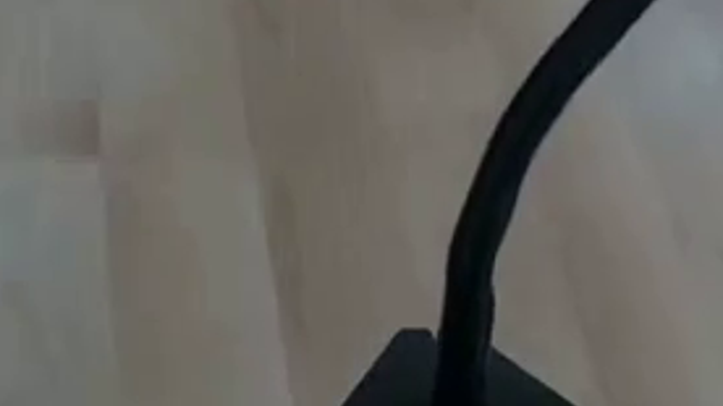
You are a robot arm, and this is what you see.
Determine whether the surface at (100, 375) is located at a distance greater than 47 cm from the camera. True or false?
False.

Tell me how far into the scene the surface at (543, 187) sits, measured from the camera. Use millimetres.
271 mm.

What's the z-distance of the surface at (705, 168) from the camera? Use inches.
11.4 in.

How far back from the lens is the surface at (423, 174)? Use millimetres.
264 mm.

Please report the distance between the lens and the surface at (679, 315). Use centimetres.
26.0 cm.

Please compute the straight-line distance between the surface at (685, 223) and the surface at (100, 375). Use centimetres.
18.6 cm.

